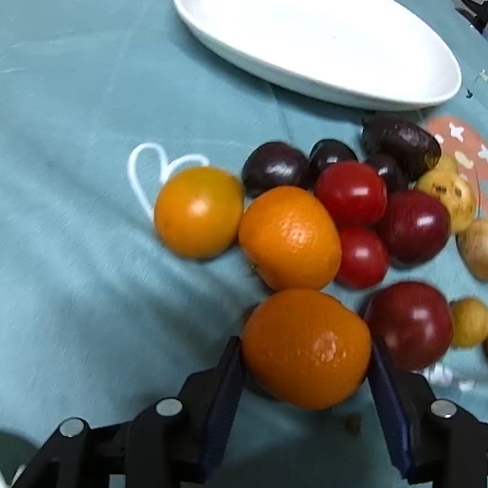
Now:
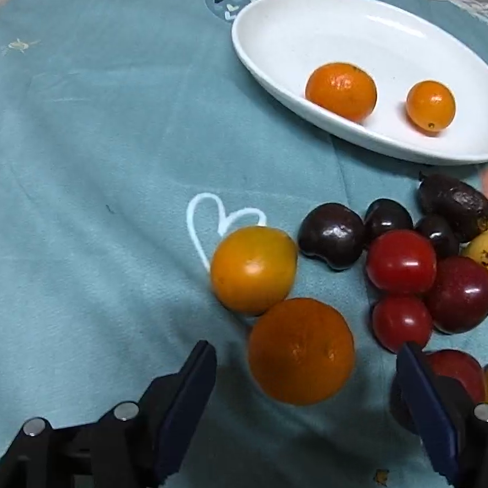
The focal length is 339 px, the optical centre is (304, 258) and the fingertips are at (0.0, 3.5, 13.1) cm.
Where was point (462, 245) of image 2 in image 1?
[411, 184]
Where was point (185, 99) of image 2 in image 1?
[126, 60]
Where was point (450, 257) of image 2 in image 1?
[399, 191]
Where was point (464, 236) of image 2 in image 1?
[412, 174]
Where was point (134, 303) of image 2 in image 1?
[76, 256]
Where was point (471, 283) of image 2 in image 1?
[424, 214]
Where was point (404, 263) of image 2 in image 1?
[353, 191]
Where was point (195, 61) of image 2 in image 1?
[135, 25]
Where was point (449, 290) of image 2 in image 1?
[401, 221]
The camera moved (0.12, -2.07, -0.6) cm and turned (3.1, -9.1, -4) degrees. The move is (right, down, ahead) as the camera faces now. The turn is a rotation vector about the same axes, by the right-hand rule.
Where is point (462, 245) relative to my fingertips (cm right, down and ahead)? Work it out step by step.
Same point in image 1: (411, 184)
Lens distortion: too large to triangulate
Depth by eye ≈ 18.6 cm
Right of the camera ≈ 9.4 cm
Down from the camera ≈ -0.7 cm
Offset = (right, down, depth) - fingertips = (9.4, -0.7, 18.6) - (0.0, 3.5, 13.1) = (9.4, -4.2, 5.5) cm
Between the fingers? no
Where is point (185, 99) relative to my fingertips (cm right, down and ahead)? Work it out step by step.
Same point in image 1: (126, 60)
Lens distortion: too large to triangulate
Depth by eye ≈ 20.4 cm
Right of the camera ≈ -8.2 cm
Down from the camera ≈ -10.9 cm
Offset = (right, down, depth) - fingertips = (-8.2, -10.9, 20.4) - (0.0, 3.5, 13.1) = (-8.2, -14.4, 7.3) cm
Between the fingers? no
